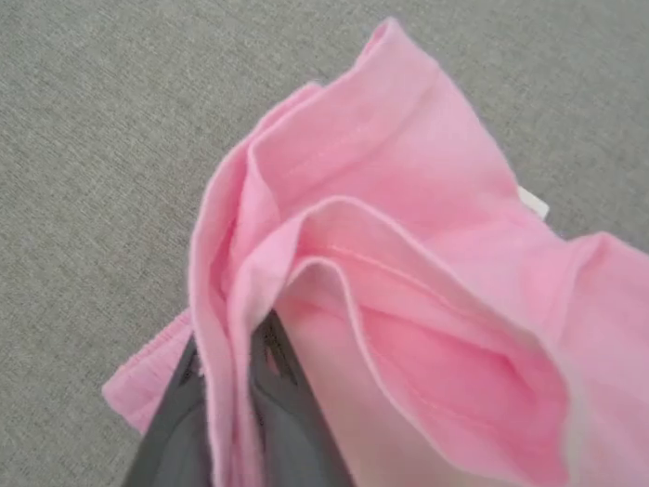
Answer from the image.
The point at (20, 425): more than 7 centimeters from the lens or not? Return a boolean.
True
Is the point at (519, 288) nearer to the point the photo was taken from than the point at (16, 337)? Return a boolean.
False
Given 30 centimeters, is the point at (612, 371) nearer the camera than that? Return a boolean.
True
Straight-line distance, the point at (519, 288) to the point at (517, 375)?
About 3.0 centimeters
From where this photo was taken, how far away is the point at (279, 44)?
About 18.5 centimeters
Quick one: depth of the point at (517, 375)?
About 16.3 centimeters
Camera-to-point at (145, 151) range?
About 16.2 centimeters
